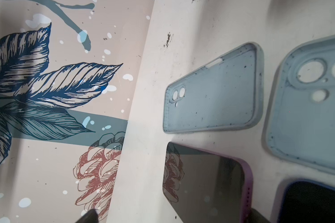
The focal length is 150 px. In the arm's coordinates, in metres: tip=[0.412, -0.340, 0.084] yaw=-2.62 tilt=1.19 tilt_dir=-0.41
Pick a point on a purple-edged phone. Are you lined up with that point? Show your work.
Purple-edged phone: at (208, 195)
Spot straight below the gripper: (229, 209)
Offset right in the image ~ -0.025 m
Offset up in the image ~ 0.009 m
Image right, in the arm's axes = (cos(yaw), sin(yaw)) = (cos(-2.62), sin(-2.62)) = (-0.867, -0.498)
Image up, in the arm's axes = (-sin(yaw), cos(yaw)) = (0.498, -0.867)
Move = offset right * image right + offset up * image up = -0.025 * (-0.867, -0.498) + 0.009 * (0.498, -0.867) = (0.026, 0.005) m
New position = tip + move = (0.412, -0.340) + (0.026, 0.005) = (0.438, -0.335) m
Distance to move = sqrt(0.026**2 + 0.005**2) = 0.026 m
Lined up (within 0.02 m)? 0.026 >= 0.02, so no
